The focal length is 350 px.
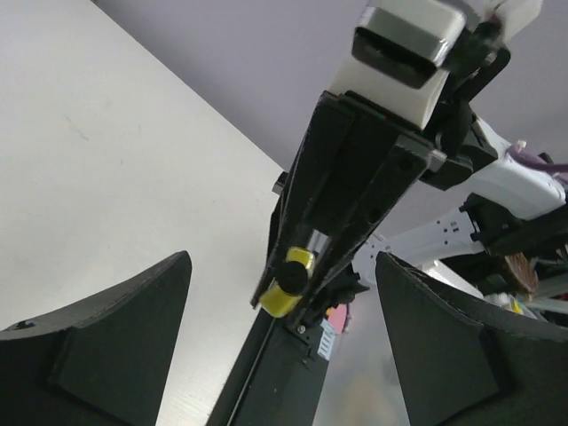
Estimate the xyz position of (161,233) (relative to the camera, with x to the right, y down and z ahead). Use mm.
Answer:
(-208, 25, 576)

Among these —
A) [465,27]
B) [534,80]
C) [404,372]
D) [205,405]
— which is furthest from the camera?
[534,80]

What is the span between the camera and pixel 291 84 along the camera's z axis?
764 mm

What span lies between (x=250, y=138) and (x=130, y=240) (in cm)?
44.6

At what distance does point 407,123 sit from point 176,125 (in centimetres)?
60.7

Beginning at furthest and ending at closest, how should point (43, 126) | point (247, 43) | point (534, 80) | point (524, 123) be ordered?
point (247, 43) > point (524, 123) > point (534, 80) > point (43, 126)

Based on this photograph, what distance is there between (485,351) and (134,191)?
0.598 m

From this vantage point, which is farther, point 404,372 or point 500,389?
point 404,372

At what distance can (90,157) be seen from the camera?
1.853ft

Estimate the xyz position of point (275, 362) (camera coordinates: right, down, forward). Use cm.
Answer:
(-1.8, 24.2, 58.4)

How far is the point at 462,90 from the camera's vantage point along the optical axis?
24.1 centimetres

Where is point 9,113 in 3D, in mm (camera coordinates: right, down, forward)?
(-418, -159, 519)

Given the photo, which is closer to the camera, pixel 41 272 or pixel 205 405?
pixel 41 272

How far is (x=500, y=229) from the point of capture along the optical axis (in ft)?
1.543

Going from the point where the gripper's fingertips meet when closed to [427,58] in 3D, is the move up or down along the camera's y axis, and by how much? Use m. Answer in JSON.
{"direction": "up", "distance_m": 0.086}

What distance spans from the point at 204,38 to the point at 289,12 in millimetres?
207

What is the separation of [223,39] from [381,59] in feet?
2.245

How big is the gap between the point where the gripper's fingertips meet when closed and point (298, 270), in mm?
41

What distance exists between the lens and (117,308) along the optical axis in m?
0.087

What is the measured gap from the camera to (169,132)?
68.8 centimetres

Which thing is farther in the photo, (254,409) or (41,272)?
(254,409)

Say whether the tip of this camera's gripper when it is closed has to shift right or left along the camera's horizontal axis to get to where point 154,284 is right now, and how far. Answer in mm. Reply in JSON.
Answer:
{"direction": "left", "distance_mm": 40}

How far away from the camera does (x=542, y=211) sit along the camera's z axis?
42.0cm

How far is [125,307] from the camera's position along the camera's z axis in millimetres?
91

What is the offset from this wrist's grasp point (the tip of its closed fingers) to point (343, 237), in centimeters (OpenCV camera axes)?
(3.5, -0.6, 5.3)

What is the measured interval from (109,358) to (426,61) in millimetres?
161

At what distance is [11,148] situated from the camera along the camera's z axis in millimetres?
498
